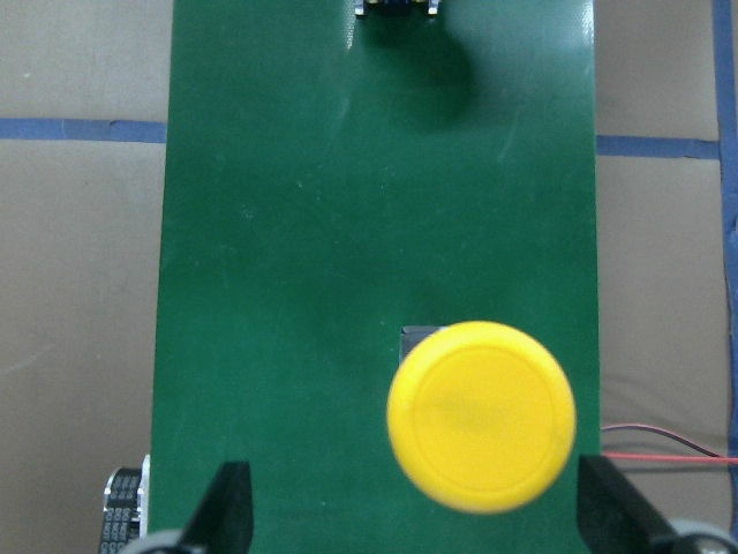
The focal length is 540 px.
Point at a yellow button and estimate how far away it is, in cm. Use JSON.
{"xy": [482, 418], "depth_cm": 13.5}
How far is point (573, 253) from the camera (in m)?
0.182
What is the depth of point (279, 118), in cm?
18.3
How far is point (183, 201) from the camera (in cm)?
18.0
